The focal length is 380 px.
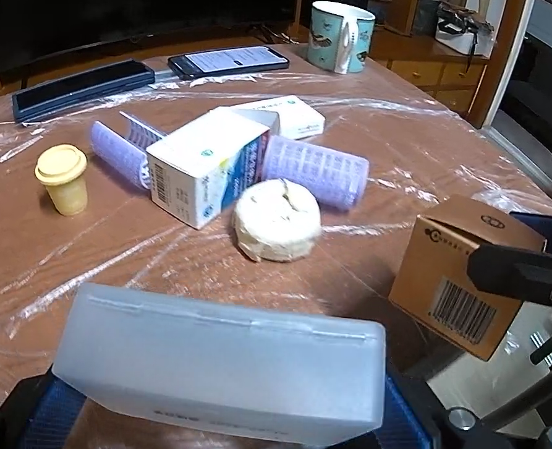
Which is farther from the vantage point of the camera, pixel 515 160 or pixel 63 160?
pixel 515 160

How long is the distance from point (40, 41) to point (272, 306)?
4.106ft

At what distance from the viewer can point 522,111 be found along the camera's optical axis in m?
2.44

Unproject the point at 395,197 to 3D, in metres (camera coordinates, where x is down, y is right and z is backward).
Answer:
(-0.022, 0.098, -0.298)

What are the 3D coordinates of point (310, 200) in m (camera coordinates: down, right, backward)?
(-0.015, 0.022, -0.240)

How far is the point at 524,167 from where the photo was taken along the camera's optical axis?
2069mm

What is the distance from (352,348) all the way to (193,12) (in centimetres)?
141.9

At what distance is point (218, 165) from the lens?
0.23m

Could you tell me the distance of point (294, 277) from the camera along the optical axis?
0.23m

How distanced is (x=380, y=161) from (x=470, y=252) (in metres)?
0.21

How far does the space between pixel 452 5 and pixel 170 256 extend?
2.42 metres

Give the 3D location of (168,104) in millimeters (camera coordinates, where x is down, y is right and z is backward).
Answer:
(-121, -104, -355)

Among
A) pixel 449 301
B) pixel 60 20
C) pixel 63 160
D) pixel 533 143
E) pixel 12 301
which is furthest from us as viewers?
pixel 533 143

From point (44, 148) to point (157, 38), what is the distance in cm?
117.7

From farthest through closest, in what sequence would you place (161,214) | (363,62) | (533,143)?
(533,143)
(363,62)
(161,214)

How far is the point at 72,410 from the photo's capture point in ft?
0.26

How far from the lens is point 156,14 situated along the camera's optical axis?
1145mm

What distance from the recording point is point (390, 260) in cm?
24.9

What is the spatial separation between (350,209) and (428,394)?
20.4cm

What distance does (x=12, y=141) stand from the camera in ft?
0.96

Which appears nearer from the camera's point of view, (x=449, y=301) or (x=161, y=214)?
(x=449, y=301)

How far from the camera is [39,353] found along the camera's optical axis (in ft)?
0.54

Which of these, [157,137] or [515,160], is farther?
[515,160]
